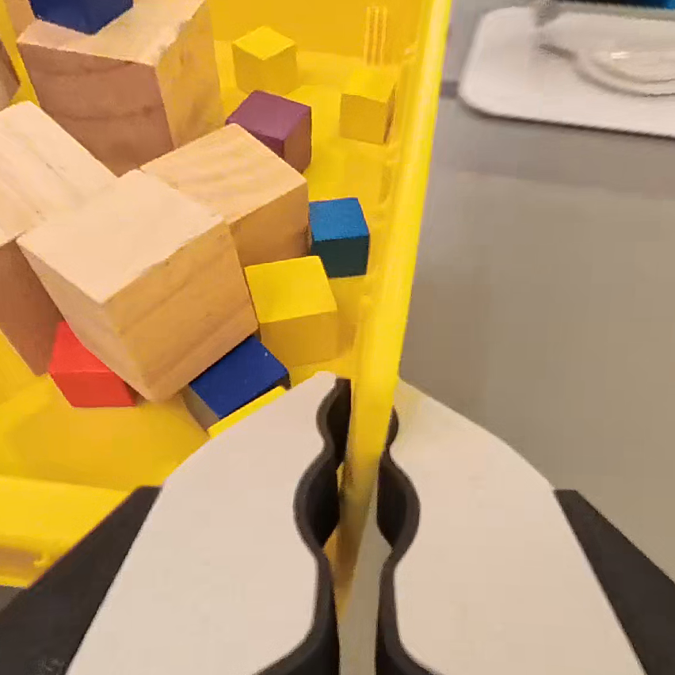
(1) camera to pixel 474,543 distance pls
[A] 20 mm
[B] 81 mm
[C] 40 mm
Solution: B
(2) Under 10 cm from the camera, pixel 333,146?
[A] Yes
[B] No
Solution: B
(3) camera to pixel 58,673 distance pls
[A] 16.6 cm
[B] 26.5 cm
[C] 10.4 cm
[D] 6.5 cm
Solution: D
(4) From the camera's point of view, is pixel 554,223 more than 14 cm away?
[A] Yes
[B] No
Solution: A
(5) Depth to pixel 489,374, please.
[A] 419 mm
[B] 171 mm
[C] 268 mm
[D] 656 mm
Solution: C
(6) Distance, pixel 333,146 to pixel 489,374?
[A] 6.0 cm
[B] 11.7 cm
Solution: B
